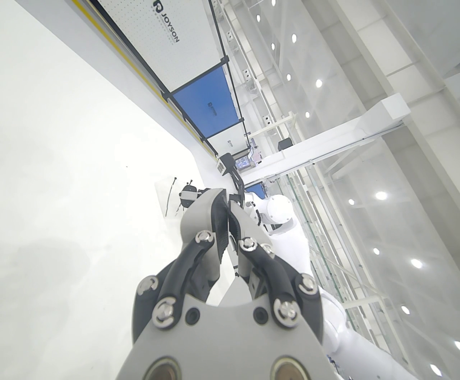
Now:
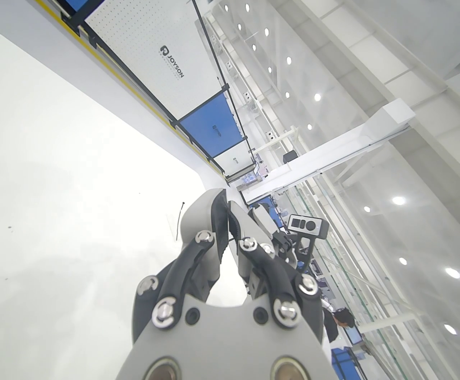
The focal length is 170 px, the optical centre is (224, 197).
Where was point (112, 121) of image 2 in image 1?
[96, 82]
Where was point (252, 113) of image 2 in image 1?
[250, 94]
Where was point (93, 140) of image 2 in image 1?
[72, 101]
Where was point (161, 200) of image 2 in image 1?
[150, 177]
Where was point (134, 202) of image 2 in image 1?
[119, 176]
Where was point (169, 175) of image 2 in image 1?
[159, 150]
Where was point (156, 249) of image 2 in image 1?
[143, 228]
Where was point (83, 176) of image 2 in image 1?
[59, 142]
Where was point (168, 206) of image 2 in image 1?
[156, 183]
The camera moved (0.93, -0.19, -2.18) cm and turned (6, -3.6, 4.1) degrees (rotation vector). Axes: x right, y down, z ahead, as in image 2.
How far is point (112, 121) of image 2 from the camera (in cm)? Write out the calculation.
Match in image 1: (96, 82)
Lens distortion: too large to triangulate
Depth by eye ≈ 38.2 cm
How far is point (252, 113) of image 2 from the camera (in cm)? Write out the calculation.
Match in image 1: (250, 94)
Lens distortion: small
With the camera's turn undone = (250, 94) rotated by (-6, 3.6, -4.1) degrees = (253, 114)
Parallax in x = 253 − 252 = 1 px, too small to triangulate
Depth by eye ≈ 447.4 cm
